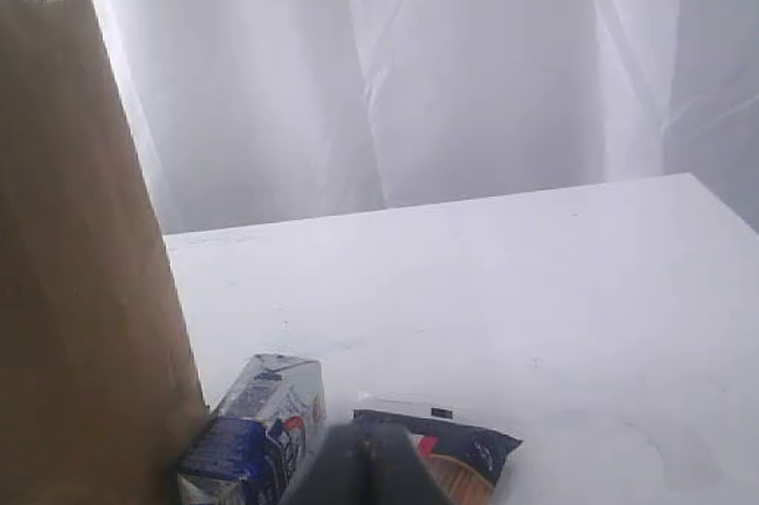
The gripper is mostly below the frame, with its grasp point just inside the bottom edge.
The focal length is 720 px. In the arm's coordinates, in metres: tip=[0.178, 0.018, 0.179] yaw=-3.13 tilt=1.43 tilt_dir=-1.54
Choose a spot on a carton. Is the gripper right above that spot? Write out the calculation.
Carton: at (253, 445)
Going straight down, the gripper lands: below the image
Error right in the image ≈ -0.066 m
Error up in the image ≈ 0.188 m
Image right, in the arm's axes = (cos(yaw), sin(yaw)) = (cos(-3.13), sin(-3.13)) = (-1.000, -0.012)
Image up, in the arm's axes = (-sin(yaw), cos(yaw)) = (0.012, -1.000)
Move = error right × image right + error up × image up = -0.066 × (-1.000, -0.012) + 0.188 × (0.012, -1.000) = (0.068, -0.187) m
Goal = tip + move = (0.178, 0.018) + (0.068, -0.187) = (0.246, -0.169) m
Distance to move = √(0.068² + (-0.187)²) = 0.199 m
Lined up (within 0.02 m)? 0.199 ≥ 0.02, so no
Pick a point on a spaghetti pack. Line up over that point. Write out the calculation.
Spaghetti pack: at (464, 460)
Going straight down, the gripper lands: below the image
Error right in the image ≈ 0.036 m
Error up in the image ≈ 0.188 m
Image right, in the arm's axes = (cos(yaw), sin(yaw)) = (cos(-3.13), sin(-3.13)) = (-1.000, -0.012)
Image up, in the arm's axes = (-sin(yaw), cos(yaw)) = (0.012, -1.000)
Move = error right × image right + error up × image up = 0.036 × (-1.000, -0.012) + 0.188 × (0.012, -1.000) = (-0.034, -0.188) m
Goal = tip + move = (0.178, 0.018) + (-0.034, -0.188) = (0.144, -0.170) m
Distance to move = √((-0.034)² + (-0.188)²) = 0.191 m
Lined up already (within 0.02 m)? 0.191 ≥ 0.02, so no
